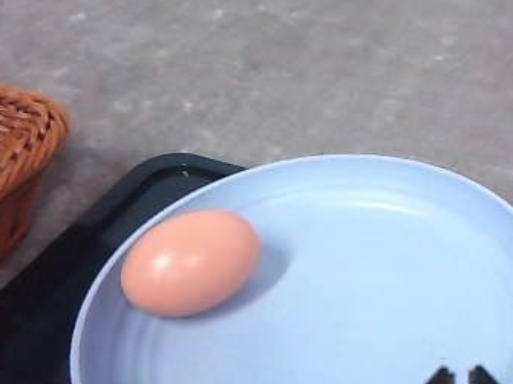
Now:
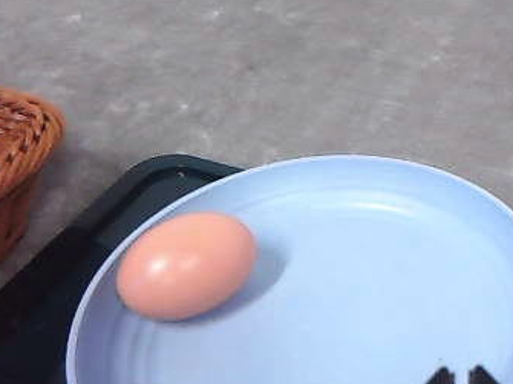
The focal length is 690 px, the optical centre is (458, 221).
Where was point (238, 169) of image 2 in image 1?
[241, 167]
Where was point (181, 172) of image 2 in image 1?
[185, 170]
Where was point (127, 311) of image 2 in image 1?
[131, 308]
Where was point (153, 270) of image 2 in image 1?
[157, 267]
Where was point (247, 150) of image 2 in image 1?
[250, 149]
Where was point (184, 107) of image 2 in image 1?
[188, 106]
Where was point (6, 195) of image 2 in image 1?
[10, 193]
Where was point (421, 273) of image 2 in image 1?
[424, 271]
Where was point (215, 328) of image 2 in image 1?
[218, 326]
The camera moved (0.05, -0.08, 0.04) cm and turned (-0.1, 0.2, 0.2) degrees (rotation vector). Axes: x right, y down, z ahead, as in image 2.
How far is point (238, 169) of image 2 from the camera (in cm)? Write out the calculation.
Match in image 1: (241, 167)
Lens distortion: small
Corrected for the turn = (241, 167) rotated by (0.1, -0.2, -0.2) degrees = (238, 166)
Shift in y = 166 − 169 = -3 px, too small to triangulate
Estimated depth ≈ 39.3 cm
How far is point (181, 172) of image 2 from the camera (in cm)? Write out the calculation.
Match in image 1: (185, 170)
Lens distortion: small
Corrected for the turn = (185, 170) rotated by (0.1, -0.2, -0.2) degrees = (182, 170)
Shift in y = 170 − 172 = -2 px, too small to triangulate
Estimated depth ≈ 39.1 cm
